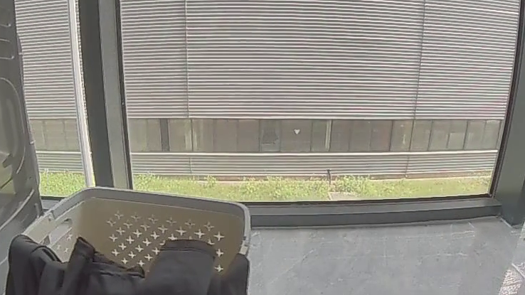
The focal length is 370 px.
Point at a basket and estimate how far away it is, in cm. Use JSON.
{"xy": [125, 225], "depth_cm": 78.0}
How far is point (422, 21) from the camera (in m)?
1.105
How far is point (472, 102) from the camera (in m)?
1.187
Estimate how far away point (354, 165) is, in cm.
127.4
